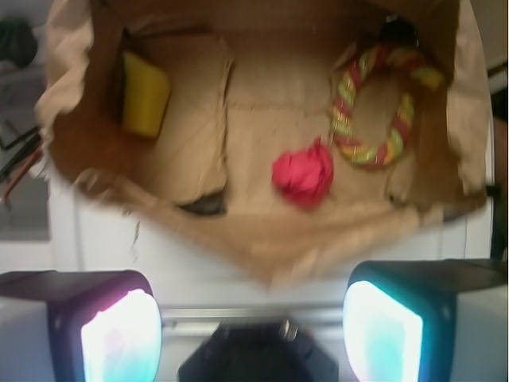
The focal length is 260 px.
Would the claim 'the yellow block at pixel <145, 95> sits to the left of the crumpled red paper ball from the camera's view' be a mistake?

no

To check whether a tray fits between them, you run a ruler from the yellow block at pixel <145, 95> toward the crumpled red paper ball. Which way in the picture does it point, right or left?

right

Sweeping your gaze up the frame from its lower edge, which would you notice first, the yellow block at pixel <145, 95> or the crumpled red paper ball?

the crumpled red paper ball

